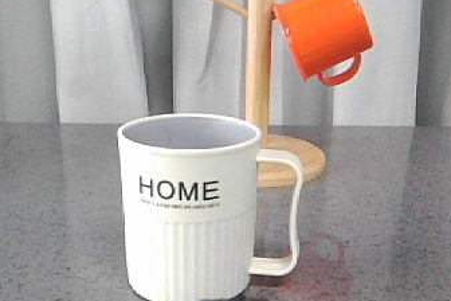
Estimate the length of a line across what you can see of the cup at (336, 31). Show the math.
Physical size ≈ 6.6 cm
Opposite edges: (292, 50), (365, 20)
Size in pixels = √((365 − 292)² + (50 − 20)²) = 79 px
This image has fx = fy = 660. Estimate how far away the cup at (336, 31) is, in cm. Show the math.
Depth = focal length × physical size ÷ size in pixels = 660 × 6.6 ÷ 79 = 55.1 cm
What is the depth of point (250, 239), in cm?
39.2
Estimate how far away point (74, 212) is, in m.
0.509
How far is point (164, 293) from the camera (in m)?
0.378
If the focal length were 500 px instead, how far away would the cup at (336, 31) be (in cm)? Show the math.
Depth = focal length × physical size ÷ size in pixels = 500 × 6.6 ÷ 79 = 41.8 cm
